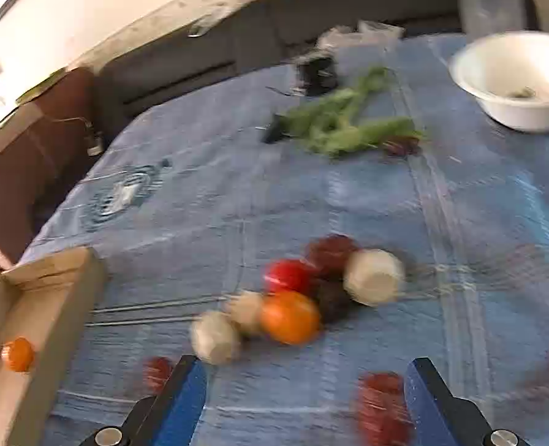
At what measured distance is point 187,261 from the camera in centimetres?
32.2

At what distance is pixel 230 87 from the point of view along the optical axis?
67.3cm

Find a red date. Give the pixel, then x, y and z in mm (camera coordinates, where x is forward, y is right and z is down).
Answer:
(383, 421), at (150, 49, 90)

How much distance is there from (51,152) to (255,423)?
5.769ft

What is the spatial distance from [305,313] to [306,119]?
0.274 metres

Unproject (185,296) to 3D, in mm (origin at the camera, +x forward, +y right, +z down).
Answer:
(296, -73, 59)

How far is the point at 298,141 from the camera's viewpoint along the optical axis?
0.412 m

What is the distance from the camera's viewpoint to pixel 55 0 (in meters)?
1.533

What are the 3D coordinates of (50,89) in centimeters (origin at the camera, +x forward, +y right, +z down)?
(153.7, -110.3, -68.3)

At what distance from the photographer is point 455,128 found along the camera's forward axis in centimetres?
32.4

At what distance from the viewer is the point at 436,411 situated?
0.253 ft

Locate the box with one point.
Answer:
(65, 295)

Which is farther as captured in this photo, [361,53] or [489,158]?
[361,53]

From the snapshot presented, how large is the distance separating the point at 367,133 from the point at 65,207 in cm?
48.0

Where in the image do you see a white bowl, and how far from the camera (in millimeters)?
[527, 78], 315 millimeters

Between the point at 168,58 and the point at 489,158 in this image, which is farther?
the point at 168,58

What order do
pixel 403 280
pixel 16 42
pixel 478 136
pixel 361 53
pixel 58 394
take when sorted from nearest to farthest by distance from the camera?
pixel 403 280
pixel 58 394
pixel 478 136
pixel 361 53
pixel 16 42

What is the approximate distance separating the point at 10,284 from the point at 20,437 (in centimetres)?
27.0

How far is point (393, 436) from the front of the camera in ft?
0.473

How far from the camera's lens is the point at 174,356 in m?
0.253
